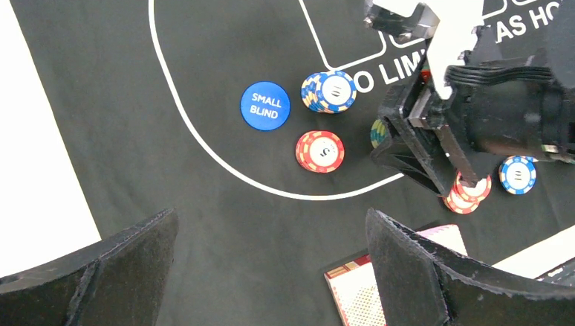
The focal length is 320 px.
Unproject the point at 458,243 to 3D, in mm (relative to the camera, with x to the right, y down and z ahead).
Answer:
(172, 80, 316)

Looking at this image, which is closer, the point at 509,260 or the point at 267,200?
the point at 267,200

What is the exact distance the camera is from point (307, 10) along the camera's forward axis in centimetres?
32.9

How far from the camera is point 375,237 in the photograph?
0.433 ft

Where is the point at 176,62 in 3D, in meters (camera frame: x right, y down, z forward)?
(-0.108, -0.097, 0.309)

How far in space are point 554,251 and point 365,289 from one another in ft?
0.762

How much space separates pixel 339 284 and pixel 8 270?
0.296 m

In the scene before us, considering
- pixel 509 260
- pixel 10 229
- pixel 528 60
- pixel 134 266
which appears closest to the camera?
pixel 134 266

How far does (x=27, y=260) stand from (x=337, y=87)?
0.324 metres

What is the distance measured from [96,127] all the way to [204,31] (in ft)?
0.451

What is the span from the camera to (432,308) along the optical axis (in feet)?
0.268

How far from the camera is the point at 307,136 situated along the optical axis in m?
0.307

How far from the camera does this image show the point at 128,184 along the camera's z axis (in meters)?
0.296

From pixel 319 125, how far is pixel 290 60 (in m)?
0.071

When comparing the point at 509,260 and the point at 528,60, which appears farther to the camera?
the point at 509,260

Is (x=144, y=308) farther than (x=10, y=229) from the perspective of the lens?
No

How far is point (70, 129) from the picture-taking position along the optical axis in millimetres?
293

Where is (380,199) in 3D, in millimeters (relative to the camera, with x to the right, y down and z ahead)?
(96, 38, 328)

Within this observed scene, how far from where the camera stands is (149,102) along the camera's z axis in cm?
30.3

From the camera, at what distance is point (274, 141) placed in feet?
1.039

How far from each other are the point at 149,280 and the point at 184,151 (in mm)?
202

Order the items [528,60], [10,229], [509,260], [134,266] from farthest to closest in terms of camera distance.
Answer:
[509,260], [10,229], [528,60], [134,266]

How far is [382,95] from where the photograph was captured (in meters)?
0.334
